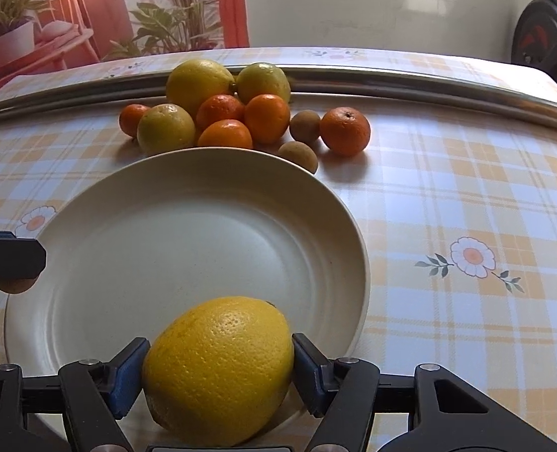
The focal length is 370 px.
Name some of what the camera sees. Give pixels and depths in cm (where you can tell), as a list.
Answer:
- big yellow citrus [220, 370]: 10.0 cm
- kiwi [13, 286]
- cream plate [197, 217]: 23.2 cm
- long metal pole [388, 79]: 31.3 cm

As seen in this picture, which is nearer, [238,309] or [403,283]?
[238,309]

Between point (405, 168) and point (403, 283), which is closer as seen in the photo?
point (403, 283)

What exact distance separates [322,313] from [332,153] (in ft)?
0.451

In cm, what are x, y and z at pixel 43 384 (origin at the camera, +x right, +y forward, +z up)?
(-5.7, 7.4, -3.9)

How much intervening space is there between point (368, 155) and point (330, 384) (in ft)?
0.690

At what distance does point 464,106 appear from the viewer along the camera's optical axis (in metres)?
0.309

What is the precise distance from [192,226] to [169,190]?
35mm

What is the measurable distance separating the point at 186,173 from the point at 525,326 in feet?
0.752

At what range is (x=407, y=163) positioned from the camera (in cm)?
26.4

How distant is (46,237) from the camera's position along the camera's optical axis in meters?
0.201

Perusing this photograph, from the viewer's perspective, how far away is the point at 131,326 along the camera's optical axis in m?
0.181

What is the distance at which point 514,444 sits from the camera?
0.053 m

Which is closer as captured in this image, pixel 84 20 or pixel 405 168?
pixel 405 168

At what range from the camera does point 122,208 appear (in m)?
0.234

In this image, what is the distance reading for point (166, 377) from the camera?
9.9 centimetres

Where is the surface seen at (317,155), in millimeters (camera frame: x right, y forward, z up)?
(30, 275, 52)

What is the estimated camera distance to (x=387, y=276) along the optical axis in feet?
0.653
